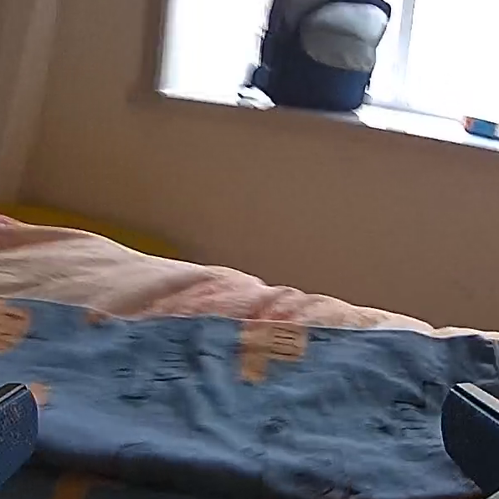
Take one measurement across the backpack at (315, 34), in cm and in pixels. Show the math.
Real size ≈ 31.8 cm
Edges: (267, 20), (376, 54)
Size in pixels = √((376 − 267)² + (54 − 20)²) = 114 px
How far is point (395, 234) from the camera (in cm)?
159.9
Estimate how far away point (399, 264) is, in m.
1.607
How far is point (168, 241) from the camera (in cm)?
179.1
